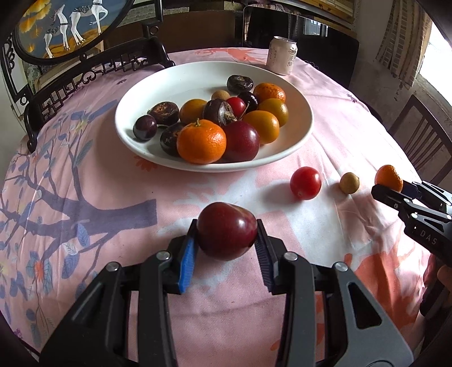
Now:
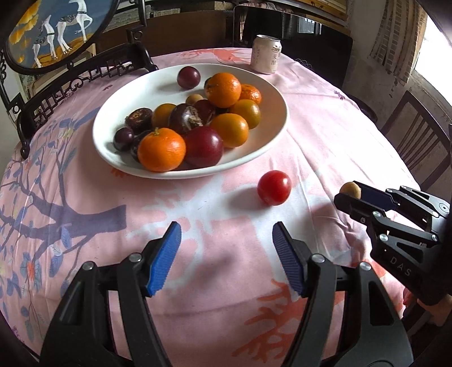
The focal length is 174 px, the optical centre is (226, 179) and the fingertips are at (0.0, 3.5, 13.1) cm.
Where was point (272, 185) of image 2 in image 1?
[306, 180]
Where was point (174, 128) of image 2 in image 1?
[213, 121]
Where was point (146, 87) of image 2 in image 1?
[167, 82]
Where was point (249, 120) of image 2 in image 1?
[279, 118]
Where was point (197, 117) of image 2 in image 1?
[231, 113]
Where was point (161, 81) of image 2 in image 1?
[182, 76]
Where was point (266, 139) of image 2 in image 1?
[295, 137]
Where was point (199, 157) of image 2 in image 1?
[237, 152]
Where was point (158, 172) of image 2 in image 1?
[197, 164]
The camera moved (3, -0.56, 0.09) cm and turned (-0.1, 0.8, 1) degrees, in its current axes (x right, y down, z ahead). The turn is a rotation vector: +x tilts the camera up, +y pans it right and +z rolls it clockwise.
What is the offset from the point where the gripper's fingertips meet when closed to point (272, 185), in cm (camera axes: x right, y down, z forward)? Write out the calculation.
In image 1: (306, 180)
Lens distortion: too large to triangulate
Depth by eye ≈ 14.2 cm
Right of the camera = (x − centre x) × depth / focal length = (272 − 226) × 14.2 / 174 = 3.8 cm
Down from the camera = (y − centre y) × depth / focal length = (185 − 179) × 14.2 / 174 = 0.5 cm
From the fingertips = (right, down, depth) − fingertips = (3.8, 0.5, 14.2) − (0.0, 3.5, 13.1) = (3.8, -3.0, 1.1) cm
Between the fingers? no
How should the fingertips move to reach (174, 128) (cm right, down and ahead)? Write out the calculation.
In image 1: (213, 121)
Lens distortion: small
With the camera's turn undone = (213, 121) rotated by (0.1, -0.8, -1) degrees = (210, 121)
Disparity in x = 210 − 174 = 36 px
Pixels from centre = 210 − 226 = -16 px
Depth = (focal length × move right − pixels from centre × move ahead) / disparity = (174 × 3 − (-16) × 0.09) / 36 = (522 − (-1.44)) / 36 = 523.44 / 36 = 14.5 cm
Right of the camera ≈ -4.6 cm
Down from the camera ≈ -4.6 cm
From the fingertips = (right, down, depth) − fingertips = (-4.6, -4.6, 14.5) − (0.0, 3.5, 13.1) = (-4.6, -8.1, 1.4) cm
Between the fingers? no
